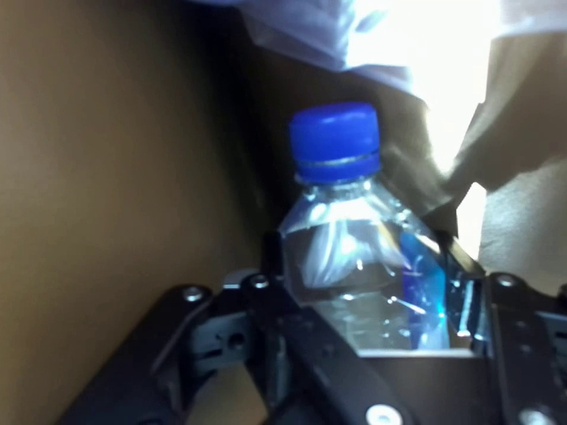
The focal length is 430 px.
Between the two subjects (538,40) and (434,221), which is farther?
(434,221)

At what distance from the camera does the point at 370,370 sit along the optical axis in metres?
0.079

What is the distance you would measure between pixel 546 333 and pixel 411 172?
74mm

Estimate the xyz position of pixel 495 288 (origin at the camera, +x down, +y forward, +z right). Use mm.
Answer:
(21, 121, 58)

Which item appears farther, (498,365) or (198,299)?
(198,299)

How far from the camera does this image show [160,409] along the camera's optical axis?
80 mm

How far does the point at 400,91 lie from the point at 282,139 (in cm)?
4.9

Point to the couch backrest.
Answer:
[45,206]

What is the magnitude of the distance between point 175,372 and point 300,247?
0.067 metres

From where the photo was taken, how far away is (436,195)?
0.157m

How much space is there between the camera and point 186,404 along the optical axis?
0.350ft

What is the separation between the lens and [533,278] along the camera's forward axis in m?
0.164

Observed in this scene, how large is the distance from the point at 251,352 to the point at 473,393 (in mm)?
58

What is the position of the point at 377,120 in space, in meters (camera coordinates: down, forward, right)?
(-0.032, 0.149, 0.032)

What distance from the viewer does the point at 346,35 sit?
13.5cm

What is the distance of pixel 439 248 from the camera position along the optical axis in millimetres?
155

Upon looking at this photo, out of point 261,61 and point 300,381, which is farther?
point 261,61

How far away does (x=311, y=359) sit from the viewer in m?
0.085

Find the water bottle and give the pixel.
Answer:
(339, 295)
